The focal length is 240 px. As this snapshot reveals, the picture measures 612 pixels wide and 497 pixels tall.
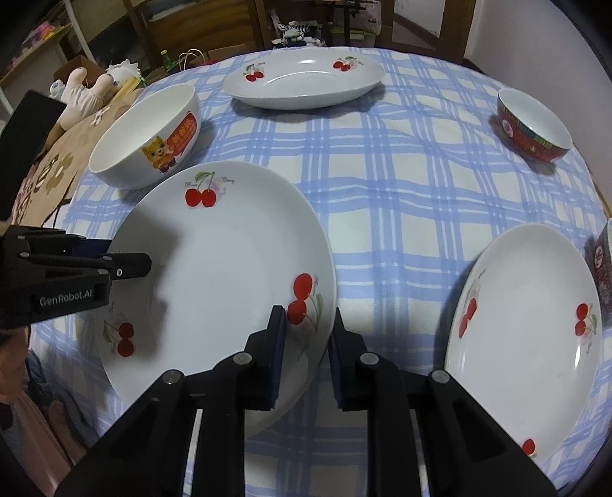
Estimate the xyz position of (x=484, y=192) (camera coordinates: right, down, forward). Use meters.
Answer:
(0.148, -0.051, 0.149)

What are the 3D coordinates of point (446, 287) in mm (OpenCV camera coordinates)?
(89, 22, 130)

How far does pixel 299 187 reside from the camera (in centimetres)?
16.9

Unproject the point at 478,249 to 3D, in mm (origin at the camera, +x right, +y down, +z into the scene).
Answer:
(122, -3, 135)

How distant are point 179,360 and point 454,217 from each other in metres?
0.216

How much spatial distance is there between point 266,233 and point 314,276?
45 millimetres

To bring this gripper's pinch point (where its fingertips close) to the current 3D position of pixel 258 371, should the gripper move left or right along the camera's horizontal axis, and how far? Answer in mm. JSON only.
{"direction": "left", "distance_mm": 17}

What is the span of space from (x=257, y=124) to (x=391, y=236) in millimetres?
163

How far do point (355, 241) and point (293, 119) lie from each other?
136 millimetres

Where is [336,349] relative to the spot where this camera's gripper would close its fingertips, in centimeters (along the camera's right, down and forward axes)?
(1.1, 0.2, -4.1)

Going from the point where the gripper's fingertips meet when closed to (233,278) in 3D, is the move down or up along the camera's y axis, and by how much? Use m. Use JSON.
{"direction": "up", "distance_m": 0.021}

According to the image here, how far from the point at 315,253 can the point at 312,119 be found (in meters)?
0.143

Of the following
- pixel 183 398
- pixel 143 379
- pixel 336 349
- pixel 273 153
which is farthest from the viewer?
pixel 273 153

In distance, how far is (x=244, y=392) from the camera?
64 mm

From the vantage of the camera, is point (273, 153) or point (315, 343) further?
point (273, 153)

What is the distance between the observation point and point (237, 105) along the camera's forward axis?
0.227 metres

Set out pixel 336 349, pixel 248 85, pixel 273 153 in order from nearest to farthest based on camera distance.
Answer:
pixel 336 349, pixel 273 153, pixel 248 85

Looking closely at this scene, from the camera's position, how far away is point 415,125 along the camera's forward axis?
0.595 feet

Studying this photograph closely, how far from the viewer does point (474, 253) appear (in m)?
0.135

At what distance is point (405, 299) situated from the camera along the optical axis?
5.13 inches

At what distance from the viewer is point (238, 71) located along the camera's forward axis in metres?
0.232

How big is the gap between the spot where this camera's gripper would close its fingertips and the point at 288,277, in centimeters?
2.6

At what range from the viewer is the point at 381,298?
133mm

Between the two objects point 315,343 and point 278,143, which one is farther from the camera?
point 278,143

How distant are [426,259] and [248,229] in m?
0.118

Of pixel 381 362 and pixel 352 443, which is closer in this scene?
pixel 381 362

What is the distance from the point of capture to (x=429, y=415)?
54 millimetres
